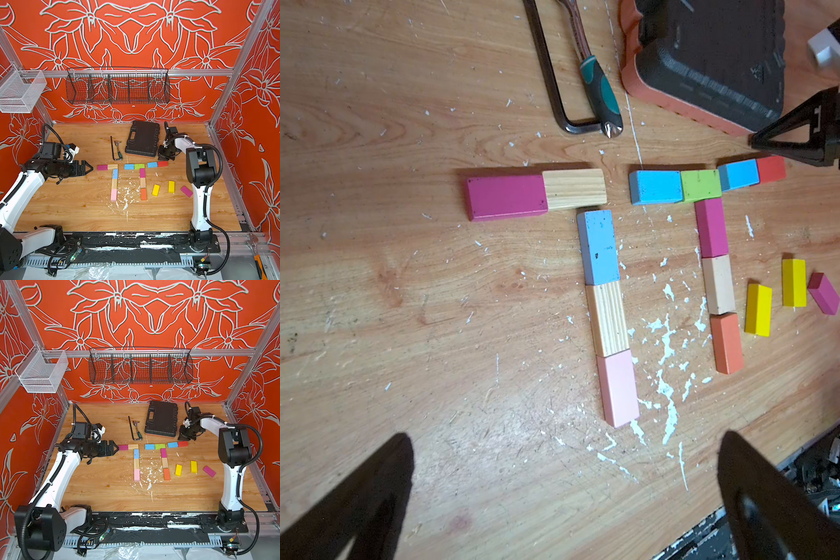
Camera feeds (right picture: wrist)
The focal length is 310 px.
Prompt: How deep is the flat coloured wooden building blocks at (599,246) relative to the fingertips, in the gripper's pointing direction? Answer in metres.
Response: 0.192

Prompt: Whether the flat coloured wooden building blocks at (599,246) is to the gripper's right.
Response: Yes.

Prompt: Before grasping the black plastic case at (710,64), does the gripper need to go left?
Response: No.

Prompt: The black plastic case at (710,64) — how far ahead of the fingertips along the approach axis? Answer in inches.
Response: 10.8

